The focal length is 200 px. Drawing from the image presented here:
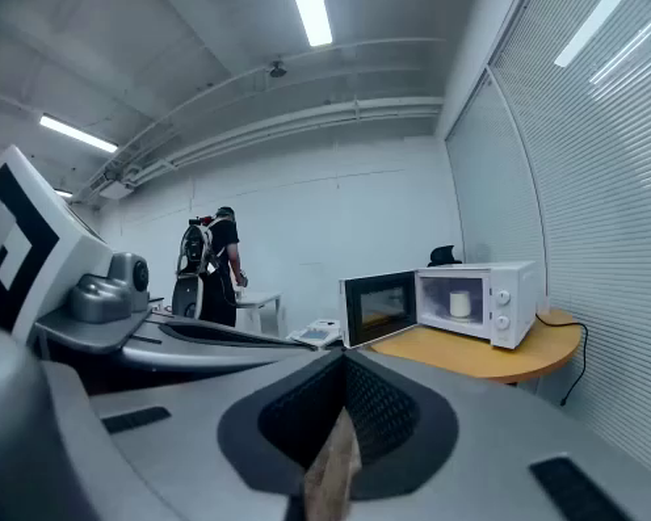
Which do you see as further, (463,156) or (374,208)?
(374,208)

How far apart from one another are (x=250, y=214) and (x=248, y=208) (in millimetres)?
108

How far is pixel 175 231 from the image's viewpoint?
3.17 metres

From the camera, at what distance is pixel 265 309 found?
2.52m

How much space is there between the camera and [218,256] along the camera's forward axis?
1749mm

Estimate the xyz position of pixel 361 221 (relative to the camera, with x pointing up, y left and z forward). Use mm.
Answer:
(501, -455, 2451)

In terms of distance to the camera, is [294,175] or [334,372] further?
[294,175]

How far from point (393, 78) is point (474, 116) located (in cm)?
134.4

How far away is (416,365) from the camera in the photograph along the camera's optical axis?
0.275 feet

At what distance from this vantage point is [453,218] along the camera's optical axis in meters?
2.04

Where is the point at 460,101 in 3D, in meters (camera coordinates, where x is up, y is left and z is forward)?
(1.567, -1.284, 1.361)

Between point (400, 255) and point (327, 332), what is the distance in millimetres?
1303

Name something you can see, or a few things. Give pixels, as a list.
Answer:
- bare ceiling (185, 46)

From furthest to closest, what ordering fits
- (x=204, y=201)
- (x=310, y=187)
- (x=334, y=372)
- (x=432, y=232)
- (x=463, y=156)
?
(x=204, y=201) > (x=310, y=187) > (x=432, y=232) > (x=463, y=156) > (x=334, y=372)

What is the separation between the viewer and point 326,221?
8.374ft

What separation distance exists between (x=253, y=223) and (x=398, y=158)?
2215mm

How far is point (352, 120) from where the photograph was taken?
213.7cm

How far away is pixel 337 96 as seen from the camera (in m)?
2.17
